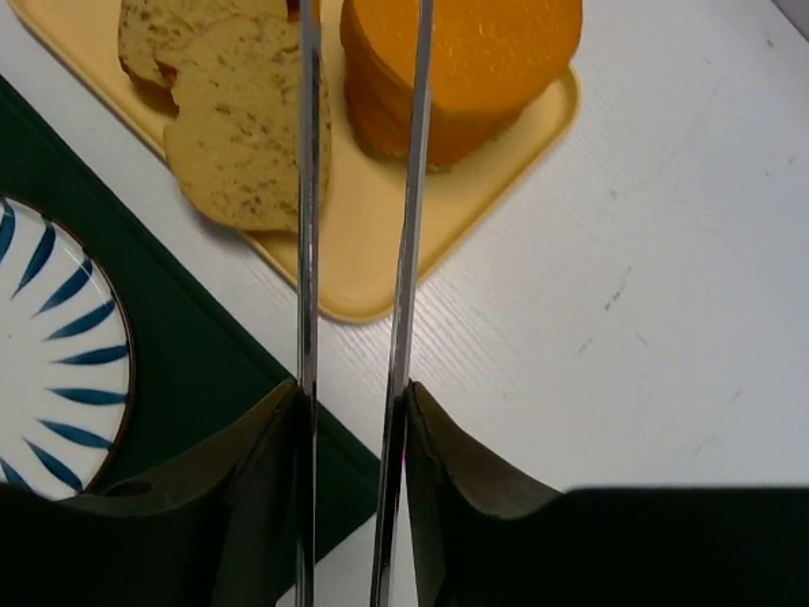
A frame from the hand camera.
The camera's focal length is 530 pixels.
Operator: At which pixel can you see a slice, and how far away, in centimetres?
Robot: (246, 122), 27.9 cm
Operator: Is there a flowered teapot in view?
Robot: No.
